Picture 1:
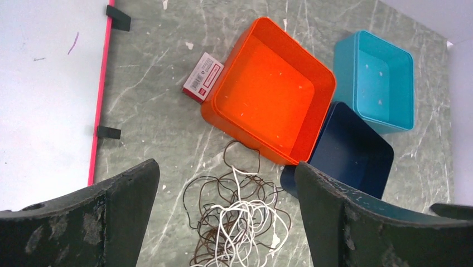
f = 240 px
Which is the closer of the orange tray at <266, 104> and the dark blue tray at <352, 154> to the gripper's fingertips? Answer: the orange tray
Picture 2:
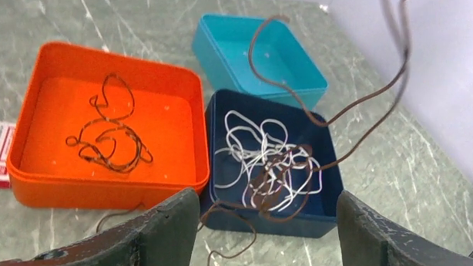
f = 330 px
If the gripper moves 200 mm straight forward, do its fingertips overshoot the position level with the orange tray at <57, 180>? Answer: yes
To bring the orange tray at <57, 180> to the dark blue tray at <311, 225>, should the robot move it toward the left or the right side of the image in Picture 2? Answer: right
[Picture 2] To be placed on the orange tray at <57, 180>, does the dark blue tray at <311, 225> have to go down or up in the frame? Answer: up
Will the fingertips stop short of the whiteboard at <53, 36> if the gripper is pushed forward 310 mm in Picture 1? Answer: no
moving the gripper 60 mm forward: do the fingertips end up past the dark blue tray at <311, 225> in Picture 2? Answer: no
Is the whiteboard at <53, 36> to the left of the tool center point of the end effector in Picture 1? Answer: yes
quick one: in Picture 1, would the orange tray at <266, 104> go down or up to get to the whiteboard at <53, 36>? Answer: up
